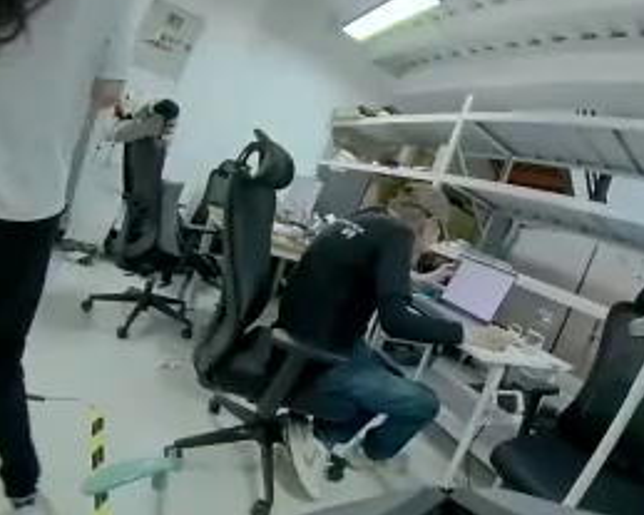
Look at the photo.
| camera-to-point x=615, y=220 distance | 1.31 meters |
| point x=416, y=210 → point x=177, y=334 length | 1.73 meters |
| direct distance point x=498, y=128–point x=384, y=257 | 1.64 meters |
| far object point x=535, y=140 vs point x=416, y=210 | point x=535, y=140 |
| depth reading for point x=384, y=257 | 1.10 meters |
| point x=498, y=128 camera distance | 2.18 meters |
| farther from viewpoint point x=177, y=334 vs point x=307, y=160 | point x=307, y=160 |
